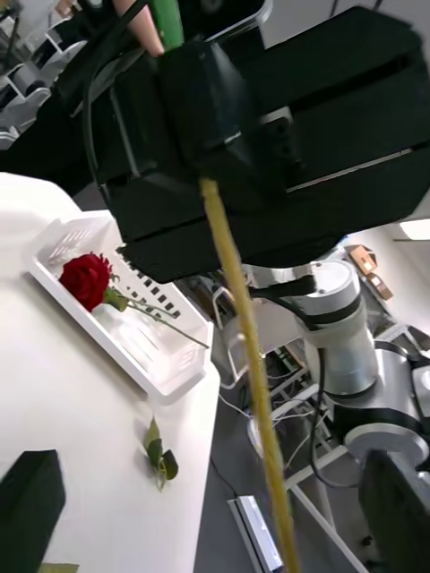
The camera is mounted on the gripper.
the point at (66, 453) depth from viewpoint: 0.421 m
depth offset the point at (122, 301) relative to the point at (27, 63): -1.213 m
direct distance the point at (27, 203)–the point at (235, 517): 2.048 m
